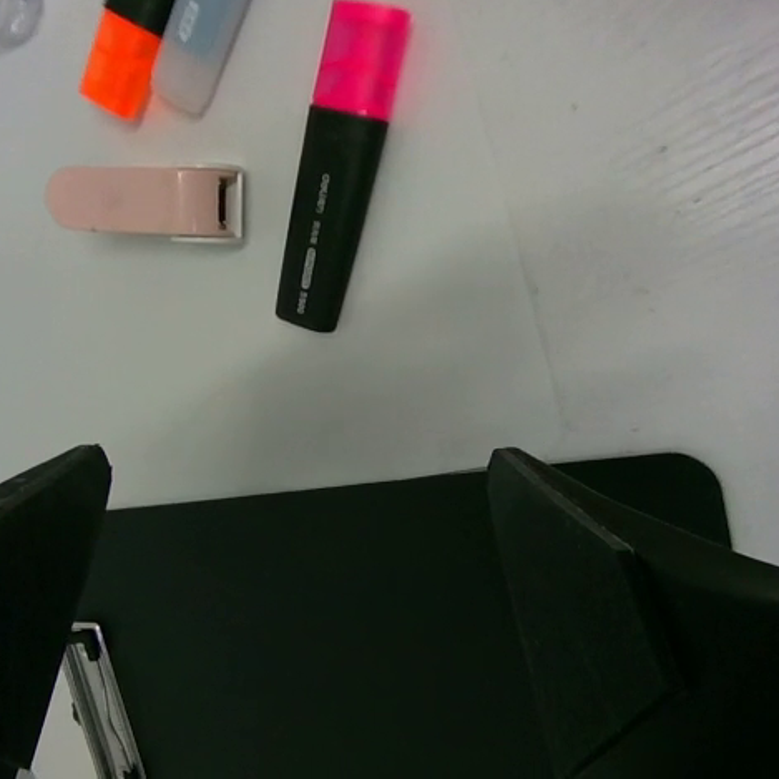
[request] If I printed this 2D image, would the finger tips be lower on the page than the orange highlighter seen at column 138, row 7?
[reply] Yes.
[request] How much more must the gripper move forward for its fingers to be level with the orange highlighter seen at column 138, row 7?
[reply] Around 163 millimetres forward.
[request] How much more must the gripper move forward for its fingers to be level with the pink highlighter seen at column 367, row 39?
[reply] Around 124 millimetres forward.
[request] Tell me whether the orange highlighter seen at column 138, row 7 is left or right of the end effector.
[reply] From what I can see, left.
